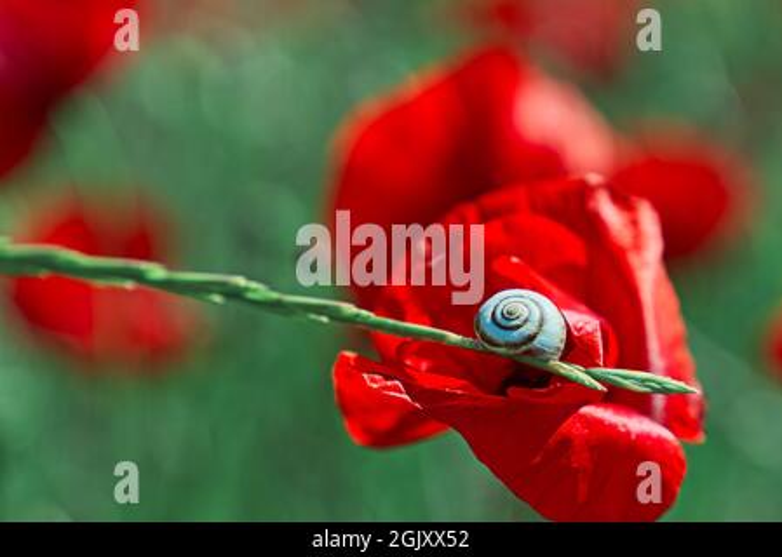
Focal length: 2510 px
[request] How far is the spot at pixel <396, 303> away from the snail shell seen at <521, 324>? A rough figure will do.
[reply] 5 cm
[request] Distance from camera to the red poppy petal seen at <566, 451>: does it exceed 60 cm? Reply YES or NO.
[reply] NO
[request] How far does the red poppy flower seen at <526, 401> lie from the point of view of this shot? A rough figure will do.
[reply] 35 cm
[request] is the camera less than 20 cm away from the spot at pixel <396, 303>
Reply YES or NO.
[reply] NO
